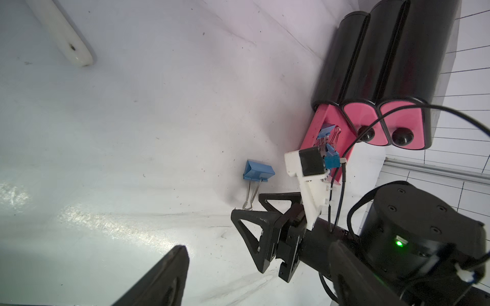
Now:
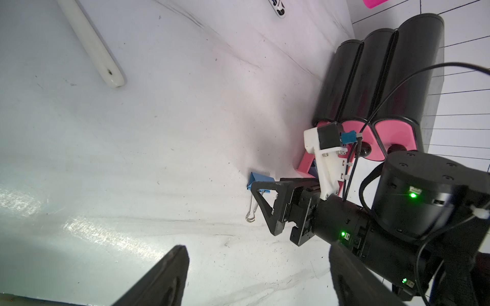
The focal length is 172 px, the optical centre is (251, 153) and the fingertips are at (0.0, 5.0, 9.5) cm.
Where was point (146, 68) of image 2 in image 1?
[118, 42]
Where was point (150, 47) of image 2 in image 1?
[122, 16]
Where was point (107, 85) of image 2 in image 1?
[71, 64]
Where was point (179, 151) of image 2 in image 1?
[165, 140]
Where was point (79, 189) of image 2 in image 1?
[52, 186]
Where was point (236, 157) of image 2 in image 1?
[231, 145]
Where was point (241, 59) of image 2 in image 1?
[233, 33]
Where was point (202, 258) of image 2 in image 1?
[198, 251]
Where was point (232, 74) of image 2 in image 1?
[223, 51]
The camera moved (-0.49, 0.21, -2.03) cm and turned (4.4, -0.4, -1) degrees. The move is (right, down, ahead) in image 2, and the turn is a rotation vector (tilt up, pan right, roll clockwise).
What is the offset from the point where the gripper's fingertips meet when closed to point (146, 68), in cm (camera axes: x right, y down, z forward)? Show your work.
Match in image 1: (118, 42)
Lens distortion: small
Without the rotation = (118, 42) rotated by (-4.4, 0.4, 1) degrees = (128, 58)
Shift in x = 128 - 146 = -18 px
Pixels from centre = 128 - 251 = -123 px
Depth = (focal length · move right - pixels from centre · move ahead) / shift = (172 · (-0.49) - (-123) · (-2.03)) / (-18) = (-84.28 - 249.69) / (-18) = -333.97 / (-18) = 18.6 cm
Right of the camera ≈ -11.5 cm
Down from the camera ≈ -8.7 cm
From the fingertips = (right, down, depth) - fingertips = (-11.5, -8.7, 18.6) - (0.0, 5.0, 9.5) = (-11.5, -13.7, 9.1) cm
Between the fingers? no
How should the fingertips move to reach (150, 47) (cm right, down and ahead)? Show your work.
Match in image 1: (122, 16)
Lens distortion: small
Without the rotation = (122, 16) rotated by (-4.4, 0.4, 1) degrees = (133, 35)
Shift in x = 133 - 150 = -17 px
Pixels from centre = 133 - 251 = -118 px
Depth = (focal length · move right - pixels from centre · move ahead) / shift = (172 · (-0.49) - (-118) · (-2.03)) / (-17) = (-84.28 - 239.54) / (-17) = -323.82 / (-17) = 19.0 cm
Right of the camera ≈ -11.2 cm
Down from the camera ≈ -11.0 cm
From the fingertips = (right, down, depth) - fingertips = (-11.2, -11.0, 19.0) - (0.0, 5.0, 9.5) = (-11.2, -16.0, 9.5) cm
Between the fingers? no
